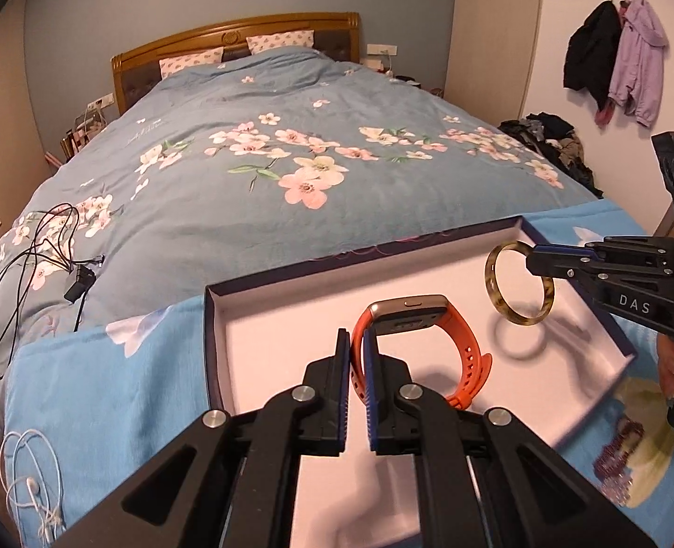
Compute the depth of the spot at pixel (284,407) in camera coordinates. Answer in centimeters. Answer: The camera is 7.6 cm from the spot at pixel (284,407).
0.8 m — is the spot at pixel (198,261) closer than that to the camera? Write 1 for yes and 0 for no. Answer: 1
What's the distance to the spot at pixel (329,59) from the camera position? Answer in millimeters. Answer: Its depth is about 1449 mm.
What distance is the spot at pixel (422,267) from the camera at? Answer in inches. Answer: Roughly 9.4 in.
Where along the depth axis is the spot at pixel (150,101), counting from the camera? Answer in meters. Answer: 1.085 m.
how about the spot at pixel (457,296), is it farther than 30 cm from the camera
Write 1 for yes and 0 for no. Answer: 0
